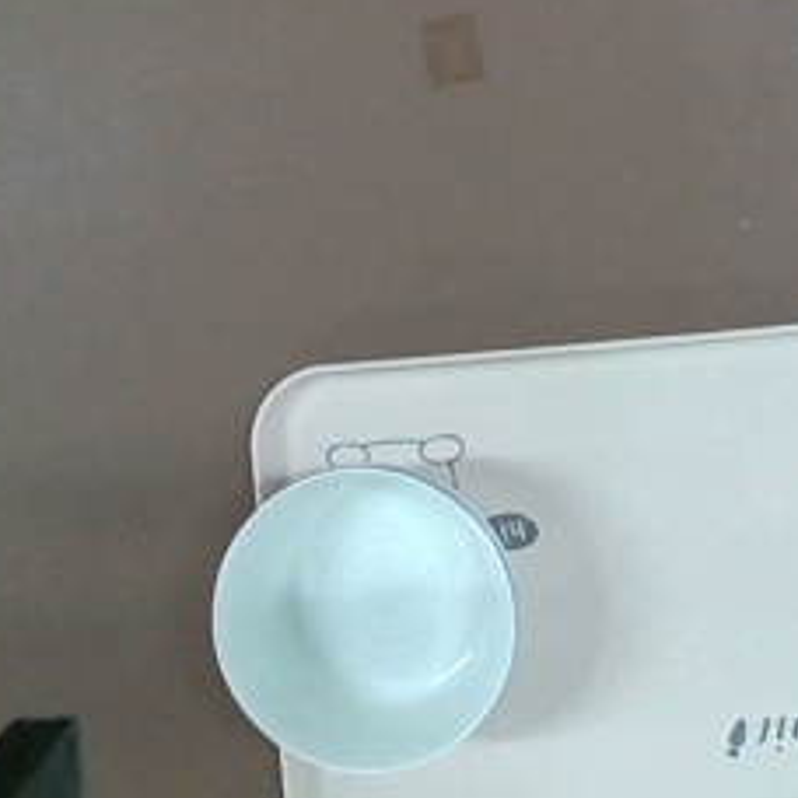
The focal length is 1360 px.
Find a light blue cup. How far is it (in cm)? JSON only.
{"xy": [362, 614], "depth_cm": 56.8}
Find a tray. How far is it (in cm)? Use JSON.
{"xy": [743, 516], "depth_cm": 57.3}
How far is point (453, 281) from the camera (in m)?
0.58
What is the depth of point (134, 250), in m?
0.59
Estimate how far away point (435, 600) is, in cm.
56.4
